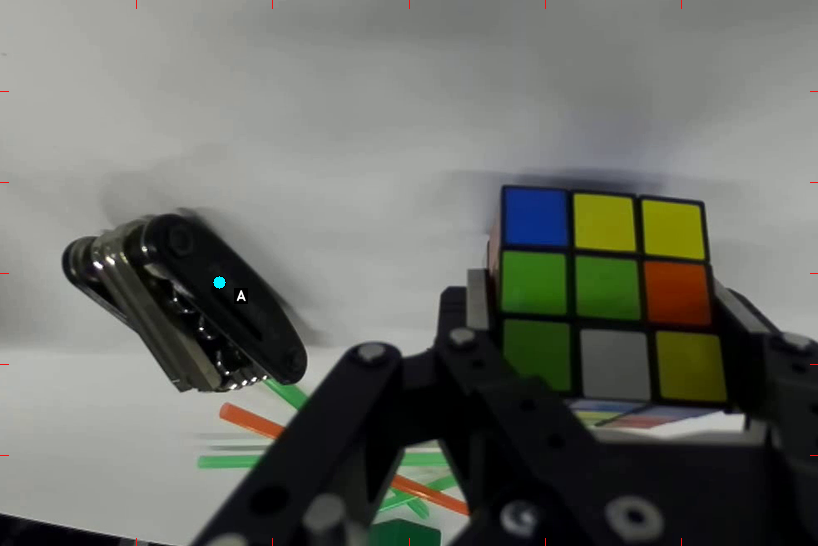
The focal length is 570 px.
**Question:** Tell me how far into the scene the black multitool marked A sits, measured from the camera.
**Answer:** ~199 millimeters

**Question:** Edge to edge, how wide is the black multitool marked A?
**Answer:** ~45 millimeters

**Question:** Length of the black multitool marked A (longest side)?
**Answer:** ~82 millimeters

